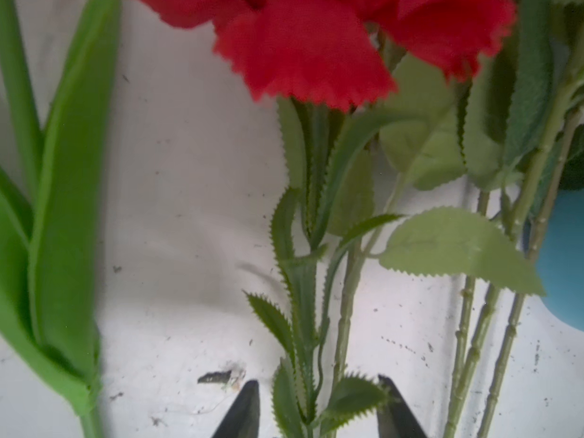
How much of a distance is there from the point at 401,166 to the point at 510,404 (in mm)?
163

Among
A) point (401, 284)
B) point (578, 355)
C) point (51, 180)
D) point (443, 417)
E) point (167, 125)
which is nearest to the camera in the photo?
point (51, 180)

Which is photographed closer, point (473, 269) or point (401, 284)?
point (473, 269)

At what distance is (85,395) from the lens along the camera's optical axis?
0.099 metres

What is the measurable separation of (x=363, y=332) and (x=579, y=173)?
0.111 meters

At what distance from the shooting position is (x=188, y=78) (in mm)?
101

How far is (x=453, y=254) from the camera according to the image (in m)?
0.102

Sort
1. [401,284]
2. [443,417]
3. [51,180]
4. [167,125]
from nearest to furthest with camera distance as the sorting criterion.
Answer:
1. [51,180]
2. [167,125]
3. [401,284]
4. [443,417]

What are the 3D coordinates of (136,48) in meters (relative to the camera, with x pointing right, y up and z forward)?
(-0.044, 0.046, 0.096)

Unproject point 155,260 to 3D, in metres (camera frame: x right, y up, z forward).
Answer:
(-0.044, -0.013, 0.108)

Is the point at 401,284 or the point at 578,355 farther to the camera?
the point at 578,355

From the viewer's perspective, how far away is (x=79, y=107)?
0.084m

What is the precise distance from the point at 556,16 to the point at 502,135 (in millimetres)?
32

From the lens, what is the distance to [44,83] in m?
0.090

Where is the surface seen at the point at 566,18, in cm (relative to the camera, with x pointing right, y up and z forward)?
(7.8, 5.3, 8.3)

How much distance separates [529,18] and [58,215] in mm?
133

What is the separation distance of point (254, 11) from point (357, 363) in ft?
0.419

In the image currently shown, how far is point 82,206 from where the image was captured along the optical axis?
9.1 cm

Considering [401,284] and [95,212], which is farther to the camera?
[401,284]

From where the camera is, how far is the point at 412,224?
9.7cm

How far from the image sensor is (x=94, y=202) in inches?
3.71

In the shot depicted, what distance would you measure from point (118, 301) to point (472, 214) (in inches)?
4.56

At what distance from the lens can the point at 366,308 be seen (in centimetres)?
13.3
